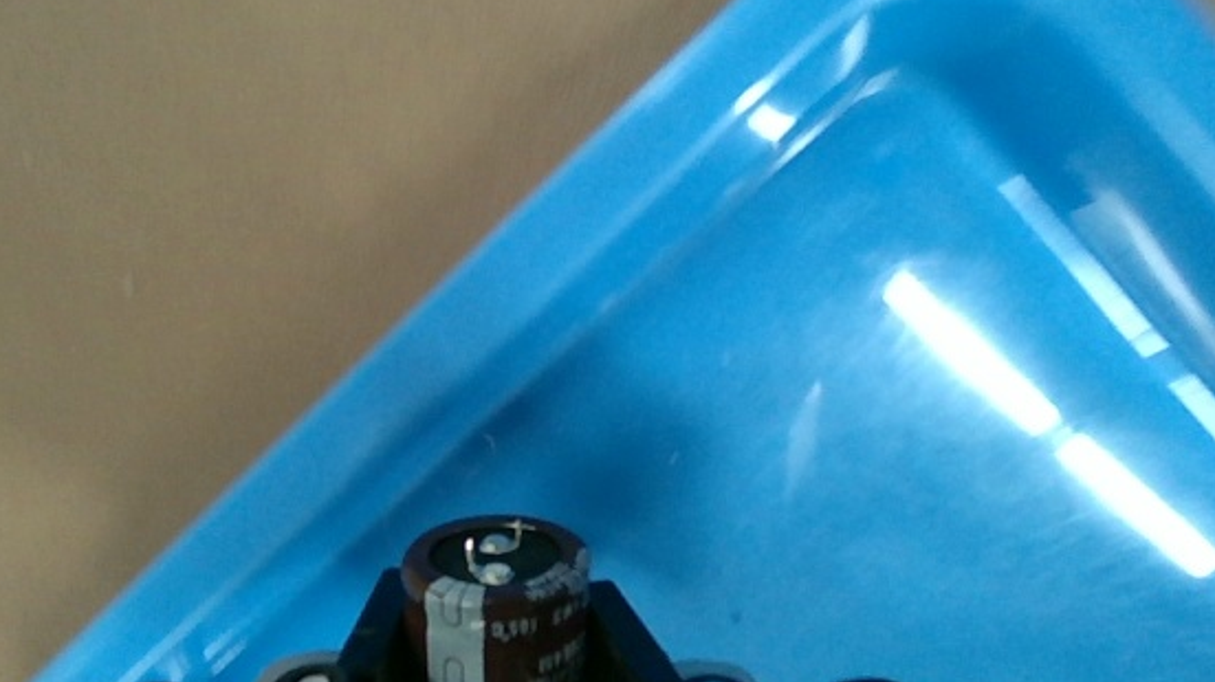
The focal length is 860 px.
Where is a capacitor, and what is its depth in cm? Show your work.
Pixel: (498, 586)
Endpoints: (423, 680), (582, 680)
Size in pixels = 582 - 423 = 159 px
Actual size: about 2.4 cm
Depth = focal length * actual size / size in pixels = 860 * 2.4 / 159 = 13.0 cm
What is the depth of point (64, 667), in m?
0.158
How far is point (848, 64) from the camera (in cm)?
14.1
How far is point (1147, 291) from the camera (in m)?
0.149
